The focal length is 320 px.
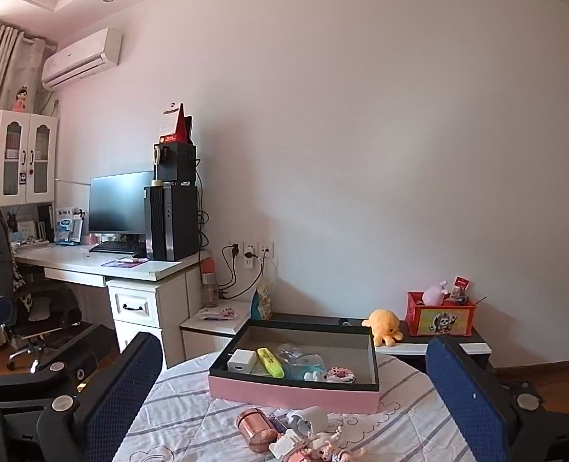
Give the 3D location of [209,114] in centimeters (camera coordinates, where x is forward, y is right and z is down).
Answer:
(170.9, -43.4, -67.6)

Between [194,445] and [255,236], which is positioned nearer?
[194,445]

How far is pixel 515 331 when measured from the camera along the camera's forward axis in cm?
143.0

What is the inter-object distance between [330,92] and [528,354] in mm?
1966

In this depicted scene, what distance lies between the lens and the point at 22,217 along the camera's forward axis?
6.096 feet

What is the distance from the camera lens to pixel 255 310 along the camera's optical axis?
1.530 m

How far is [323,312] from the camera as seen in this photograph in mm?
1657

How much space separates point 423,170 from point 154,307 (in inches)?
57.06

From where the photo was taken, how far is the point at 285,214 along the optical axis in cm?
165.9

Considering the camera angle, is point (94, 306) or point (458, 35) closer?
point (458, 35)

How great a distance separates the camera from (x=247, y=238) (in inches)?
67.32

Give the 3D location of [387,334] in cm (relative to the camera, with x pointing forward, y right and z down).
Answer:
(130.2, 46.0, 45.9)

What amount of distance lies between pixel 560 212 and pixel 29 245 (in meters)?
3.484

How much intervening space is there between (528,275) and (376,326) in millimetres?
1003

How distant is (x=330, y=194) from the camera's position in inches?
63.14

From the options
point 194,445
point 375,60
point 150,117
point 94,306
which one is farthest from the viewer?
point 94,306

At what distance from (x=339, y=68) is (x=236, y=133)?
67.2cm

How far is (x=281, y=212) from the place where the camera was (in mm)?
1662

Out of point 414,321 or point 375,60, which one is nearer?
point 414,321

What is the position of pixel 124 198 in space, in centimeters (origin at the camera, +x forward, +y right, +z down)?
(168.1, -93.4, -19.9)

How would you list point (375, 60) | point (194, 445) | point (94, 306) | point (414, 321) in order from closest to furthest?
point (194, 445), point (414, 321), point (375, 60), point (94, 306)

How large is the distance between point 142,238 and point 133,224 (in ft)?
0.392

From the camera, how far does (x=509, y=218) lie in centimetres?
140.8
